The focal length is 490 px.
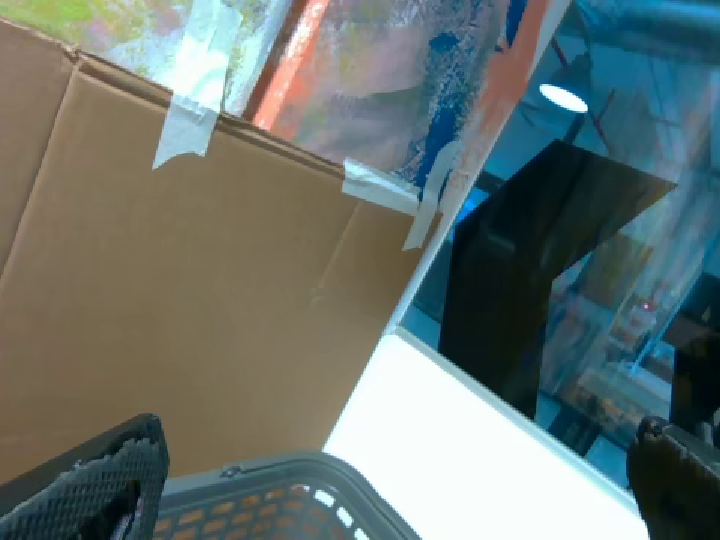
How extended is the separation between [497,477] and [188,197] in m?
0.635

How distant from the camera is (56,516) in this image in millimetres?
72

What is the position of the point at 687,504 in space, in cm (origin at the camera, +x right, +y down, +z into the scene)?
(5.3, 3.8, 7.4)

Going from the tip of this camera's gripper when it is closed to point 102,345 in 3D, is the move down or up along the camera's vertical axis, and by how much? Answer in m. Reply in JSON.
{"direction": "down", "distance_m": 0.045}

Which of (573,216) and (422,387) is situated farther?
(422,387)

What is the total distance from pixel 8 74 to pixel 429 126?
51.2 cm

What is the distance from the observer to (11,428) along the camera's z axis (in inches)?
19.79

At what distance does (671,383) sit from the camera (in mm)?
652

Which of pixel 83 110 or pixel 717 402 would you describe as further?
pixel 717 402

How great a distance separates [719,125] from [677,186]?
98mm

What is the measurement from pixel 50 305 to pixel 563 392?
26.90 inches

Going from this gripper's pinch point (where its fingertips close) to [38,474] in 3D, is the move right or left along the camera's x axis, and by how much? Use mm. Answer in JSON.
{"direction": "left", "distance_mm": 53}

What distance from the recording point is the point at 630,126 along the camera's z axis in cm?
72.3

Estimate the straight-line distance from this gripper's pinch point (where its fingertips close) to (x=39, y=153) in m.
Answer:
0.429

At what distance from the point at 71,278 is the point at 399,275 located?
50.9 centimetres

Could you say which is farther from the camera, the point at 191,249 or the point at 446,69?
the point at 446,69

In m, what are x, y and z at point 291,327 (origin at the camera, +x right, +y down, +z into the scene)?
(-0.098, 0.085, 0.723)

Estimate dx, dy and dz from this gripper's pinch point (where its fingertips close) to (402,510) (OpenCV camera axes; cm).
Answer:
(7.1, 39.8, 77.0)

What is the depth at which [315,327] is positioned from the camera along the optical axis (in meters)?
0.763

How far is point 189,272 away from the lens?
0.557 m

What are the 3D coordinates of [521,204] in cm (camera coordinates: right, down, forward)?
(27.9, -11.2, 82.3)

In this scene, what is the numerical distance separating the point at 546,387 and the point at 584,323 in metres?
0.120

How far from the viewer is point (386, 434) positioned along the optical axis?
2.985ft

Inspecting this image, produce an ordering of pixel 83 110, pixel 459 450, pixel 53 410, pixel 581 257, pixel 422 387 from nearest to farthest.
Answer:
pixel 83 110 < pixel 53 410 < pixel 581 257 < pixel 459 450 < pixel 422 387

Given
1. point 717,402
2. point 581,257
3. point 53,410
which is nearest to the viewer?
point 53,410

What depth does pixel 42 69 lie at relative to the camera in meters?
0.385

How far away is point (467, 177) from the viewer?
2.804ft
